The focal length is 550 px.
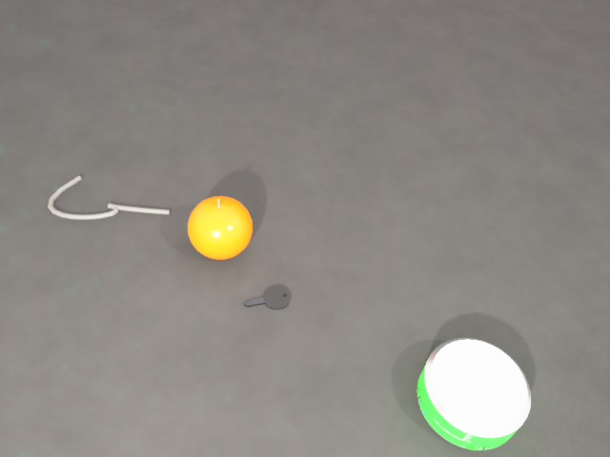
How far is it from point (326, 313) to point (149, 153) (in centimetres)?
29.0

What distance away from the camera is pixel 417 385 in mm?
460

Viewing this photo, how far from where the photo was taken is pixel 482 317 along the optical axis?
517mm

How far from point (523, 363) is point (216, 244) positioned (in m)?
0.297

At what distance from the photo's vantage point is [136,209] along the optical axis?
0.570 metres

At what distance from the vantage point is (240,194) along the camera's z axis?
0.602m

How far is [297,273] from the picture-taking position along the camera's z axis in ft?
1.758

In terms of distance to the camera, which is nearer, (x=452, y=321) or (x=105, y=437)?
(x=105, y=437)

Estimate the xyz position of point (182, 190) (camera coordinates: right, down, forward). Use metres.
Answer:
(-0.134, -0.041, 0.599)

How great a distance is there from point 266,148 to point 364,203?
0.463 feet

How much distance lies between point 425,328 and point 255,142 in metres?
0.305

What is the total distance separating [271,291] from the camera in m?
0.516

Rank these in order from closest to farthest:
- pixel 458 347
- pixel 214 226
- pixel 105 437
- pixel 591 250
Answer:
pixel 105 437 < pixel 458 347 < pixel 214 226 < pixel 591 250

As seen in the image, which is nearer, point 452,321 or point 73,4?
point 452,321

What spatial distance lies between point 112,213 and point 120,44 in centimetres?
33.8

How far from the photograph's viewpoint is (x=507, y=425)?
41.3cm

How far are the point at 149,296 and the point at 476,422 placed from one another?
0.988 feet

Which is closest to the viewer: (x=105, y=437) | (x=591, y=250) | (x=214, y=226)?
(x=105, y=437)

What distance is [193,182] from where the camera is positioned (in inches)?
23.98

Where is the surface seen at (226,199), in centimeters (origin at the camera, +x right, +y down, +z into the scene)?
(-7.5, -2.8, 52.0)

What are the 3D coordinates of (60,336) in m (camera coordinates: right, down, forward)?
(-0.212, 0.094, 0.473)

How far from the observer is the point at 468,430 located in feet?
1.347
